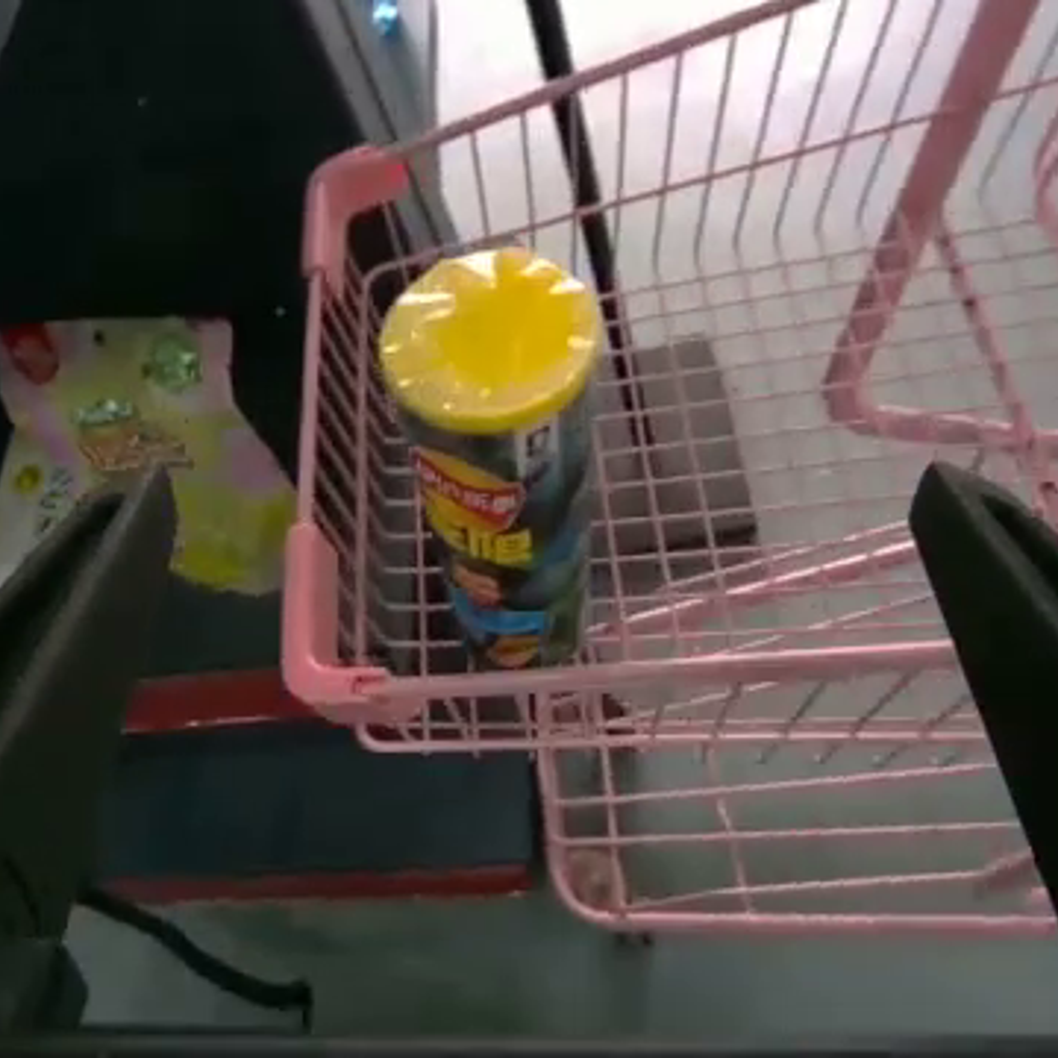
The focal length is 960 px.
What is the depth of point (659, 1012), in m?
0.922
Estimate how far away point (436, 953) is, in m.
0.997
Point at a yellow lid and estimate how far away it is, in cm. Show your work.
Location: (489, 327)
Edge pixels: (380, 353), (596, 329)
Size in pixels = √((596 - 380)² + (353 - 329)²) = 217 px
Actual size ≈ 6.7 cm
Depth = focal length · actual size / size in pixels = 960 · 6.7 / 217 = 29.6 cm
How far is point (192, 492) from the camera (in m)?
0.572
